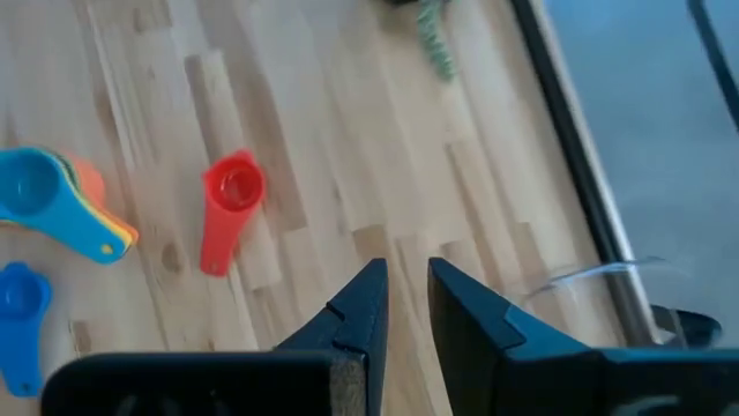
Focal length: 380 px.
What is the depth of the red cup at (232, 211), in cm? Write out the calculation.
Real size ≈ 11.1 cm
Opposite edges: (231, 257), (235, 152)
Size in pixels = √((235 - 231)² + (257 - 152)²) = 105 px
Distance from the camera = focal length × real size / size in pixels = 380 × 11.1 / 105 = 40.2 cm
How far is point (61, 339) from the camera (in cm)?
39.1
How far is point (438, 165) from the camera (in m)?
0.445
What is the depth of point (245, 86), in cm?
43.7
